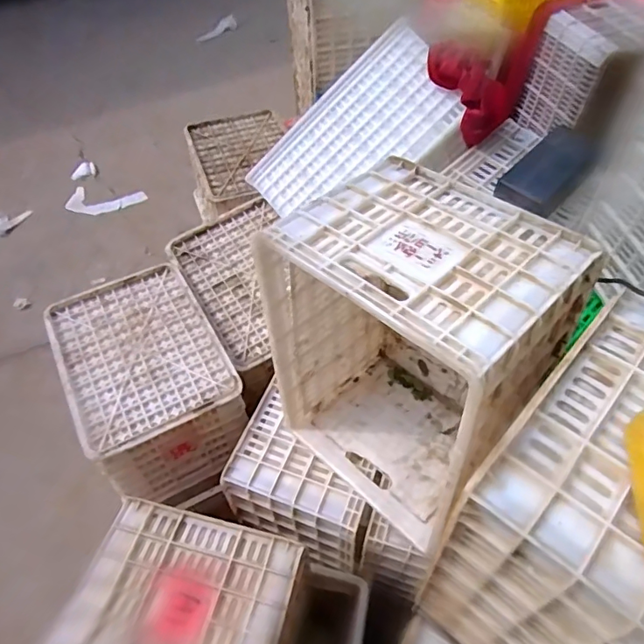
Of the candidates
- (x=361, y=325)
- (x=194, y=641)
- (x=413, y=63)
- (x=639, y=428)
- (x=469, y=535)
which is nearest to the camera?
(x=639, y=428)

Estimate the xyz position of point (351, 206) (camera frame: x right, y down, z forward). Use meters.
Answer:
(0.042, -0.165, 0.734)

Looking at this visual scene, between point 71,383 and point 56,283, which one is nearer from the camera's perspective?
point 71,383

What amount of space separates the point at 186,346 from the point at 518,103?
3.784 feet

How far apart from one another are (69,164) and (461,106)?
2125 millimetres

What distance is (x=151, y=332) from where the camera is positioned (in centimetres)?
118.8

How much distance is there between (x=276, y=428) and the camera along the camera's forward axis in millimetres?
1104

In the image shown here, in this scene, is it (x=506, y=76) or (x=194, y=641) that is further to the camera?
(x=506, y=76)

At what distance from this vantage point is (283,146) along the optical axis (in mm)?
1233

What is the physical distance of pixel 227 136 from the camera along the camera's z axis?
1.705 m

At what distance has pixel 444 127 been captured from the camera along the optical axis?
3.651 feet

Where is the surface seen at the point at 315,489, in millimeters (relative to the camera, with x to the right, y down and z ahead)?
(-13, 326, 1000)

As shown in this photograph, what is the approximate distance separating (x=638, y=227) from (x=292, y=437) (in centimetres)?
74.3

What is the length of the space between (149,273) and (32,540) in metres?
0.895

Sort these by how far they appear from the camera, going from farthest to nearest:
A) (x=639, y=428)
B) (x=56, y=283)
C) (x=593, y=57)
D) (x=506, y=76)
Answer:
1. (x=56, y=283)
2. (x=506, y=76)
3. (x=593, y=57)
4. (x=639, y=428)

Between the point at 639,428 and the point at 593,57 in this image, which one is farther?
the point at 593,57

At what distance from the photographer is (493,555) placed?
0.539 meters

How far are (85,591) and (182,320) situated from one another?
578 mm

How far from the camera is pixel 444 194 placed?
29.47 inches

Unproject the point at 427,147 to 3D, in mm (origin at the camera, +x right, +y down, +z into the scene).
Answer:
(232, -384, 1128)

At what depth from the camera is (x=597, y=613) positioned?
43.3cm

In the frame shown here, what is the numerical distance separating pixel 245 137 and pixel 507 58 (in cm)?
84.1

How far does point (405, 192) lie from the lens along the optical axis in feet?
2.478
